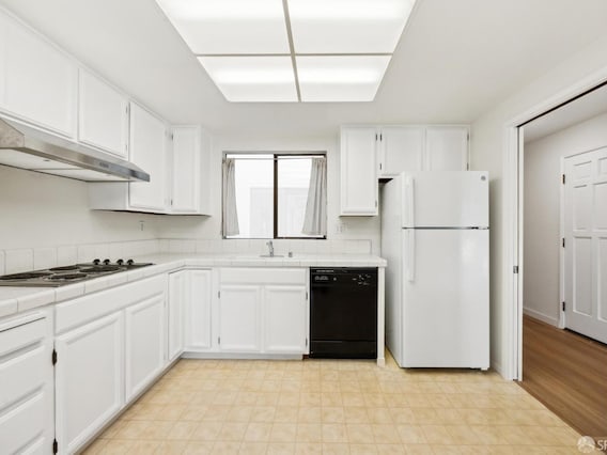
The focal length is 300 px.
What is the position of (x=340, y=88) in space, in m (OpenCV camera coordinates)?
(0.29, -1.08, 2.35)

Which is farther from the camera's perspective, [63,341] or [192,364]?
[192,364]

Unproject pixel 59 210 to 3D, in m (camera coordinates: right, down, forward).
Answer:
(-1.75, -0.12, 2.21)

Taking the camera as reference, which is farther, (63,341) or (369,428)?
(369,428)

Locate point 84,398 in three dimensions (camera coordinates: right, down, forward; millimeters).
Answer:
(-1157, 909, 1632)

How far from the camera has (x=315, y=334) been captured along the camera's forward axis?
2809mm

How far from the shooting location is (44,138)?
5.26ft

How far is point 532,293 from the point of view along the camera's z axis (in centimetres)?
415

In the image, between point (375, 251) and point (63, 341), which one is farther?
point (375, 251)

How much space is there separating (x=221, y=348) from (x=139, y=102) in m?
2.30

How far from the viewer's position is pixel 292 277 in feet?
9.23

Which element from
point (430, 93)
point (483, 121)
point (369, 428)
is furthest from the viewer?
point (483, 121)

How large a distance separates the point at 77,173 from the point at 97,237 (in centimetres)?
67

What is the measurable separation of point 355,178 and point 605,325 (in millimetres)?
3023

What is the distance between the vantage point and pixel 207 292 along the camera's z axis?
2.87 metres

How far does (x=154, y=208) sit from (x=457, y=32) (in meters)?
2.68

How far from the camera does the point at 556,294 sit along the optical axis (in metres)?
3.76

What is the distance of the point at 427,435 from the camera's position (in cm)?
183

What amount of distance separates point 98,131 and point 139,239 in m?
1.35

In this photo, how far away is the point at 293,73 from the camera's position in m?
2.14

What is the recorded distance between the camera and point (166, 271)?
254 cm

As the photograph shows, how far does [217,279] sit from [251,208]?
3.45 feet

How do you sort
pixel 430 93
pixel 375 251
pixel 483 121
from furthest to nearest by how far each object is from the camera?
pixel 375 251
pixel 483 121
pixel 430 93
